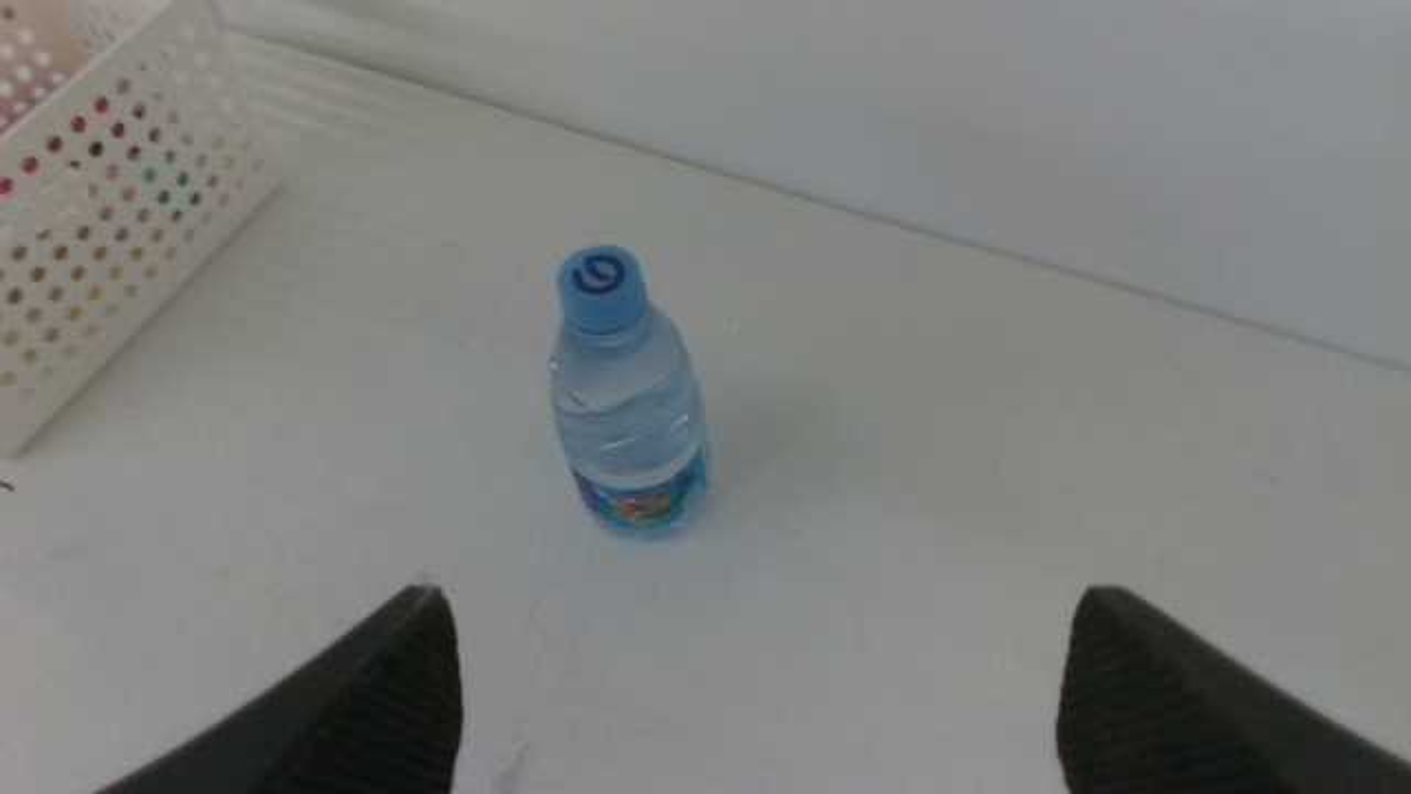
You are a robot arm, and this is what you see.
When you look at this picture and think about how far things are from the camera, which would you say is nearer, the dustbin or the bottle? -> bottle
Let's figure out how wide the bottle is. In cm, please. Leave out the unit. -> 5.9
